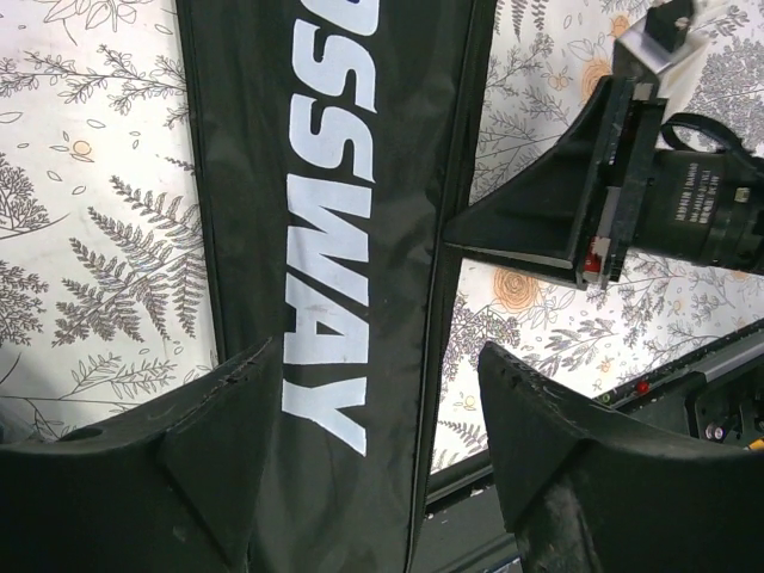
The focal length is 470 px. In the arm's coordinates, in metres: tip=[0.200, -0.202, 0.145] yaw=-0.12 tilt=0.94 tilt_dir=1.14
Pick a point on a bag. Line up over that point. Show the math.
Bag: pixel (347, 239)
Going straight down, the gripper lands at: (298, 326)
Error right in the image ≈ 0.028 m
Error up in the image ≈ 0.050 m
Image right, in the arm's axes = (cos(yaw), sin(yaw)) = (cos(-0.12), sin(-0.12)) = (0.993, -0.120)
Image up, in the arm's axes = (-sin(yaw), cos(yaw)) = (0.120, 0.993)
Move = error right * image right + error up * image up = 0.028 * (0.993, -0.120) + 0.050 * (0.120, 0.993) = (0.034, 0.046) m
Target = tip + move = (0.200, -0.202) + (0.034, 0.046) = (0.234, -0.156) m
Length of the move = sqrt(0.034^2 + 0.046^2) = 0.057 m
Lined up already (within 0.02 m)? 0.057 >= 0.02, so no
